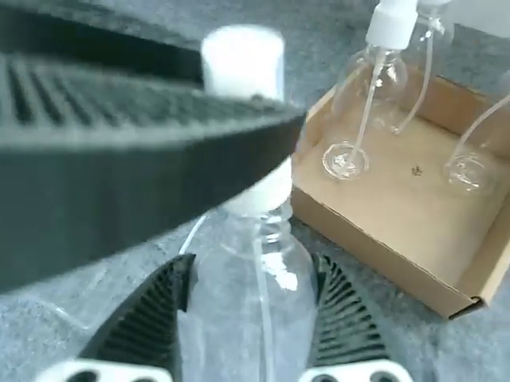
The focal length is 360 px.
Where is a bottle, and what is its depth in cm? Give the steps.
Position in the image: (372, 81)
Edges: (340, 79), (400, 96)
Apparent size = √((400 - 340)² + (96 - 79)²) = 62 px
Actual size ≈ 3.9 cm
Distance = focal length · actual size / apparent size = 360 · 3.9 / 62 = 22.6 cm
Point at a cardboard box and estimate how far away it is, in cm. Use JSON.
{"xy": [436, 239], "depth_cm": 24.6}
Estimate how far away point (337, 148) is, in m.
0.294
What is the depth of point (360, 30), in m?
0.390
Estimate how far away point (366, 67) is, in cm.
20.7
